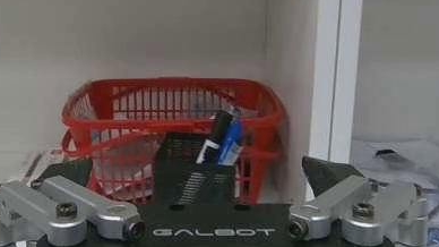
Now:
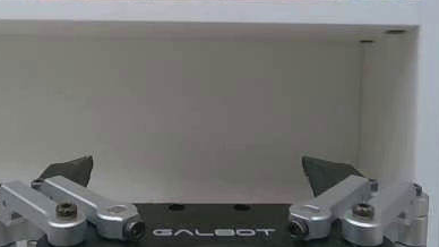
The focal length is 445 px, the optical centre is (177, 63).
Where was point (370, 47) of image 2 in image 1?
out of view
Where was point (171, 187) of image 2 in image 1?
[106, 66]
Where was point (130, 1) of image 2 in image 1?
out of view
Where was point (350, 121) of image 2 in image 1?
out of view
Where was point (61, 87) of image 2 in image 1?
out of view
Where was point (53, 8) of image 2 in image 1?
out of view
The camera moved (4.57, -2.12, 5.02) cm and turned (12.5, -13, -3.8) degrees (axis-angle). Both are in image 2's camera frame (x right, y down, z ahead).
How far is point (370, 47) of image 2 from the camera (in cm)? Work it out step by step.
In image 1: out of view, so can't triangulate
Depth by eye ≈ 48.3 cm
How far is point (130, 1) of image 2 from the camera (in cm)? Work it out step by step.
In image 1: out of view, so can't triangulate
Depth by eye ≈ 34.4 cm
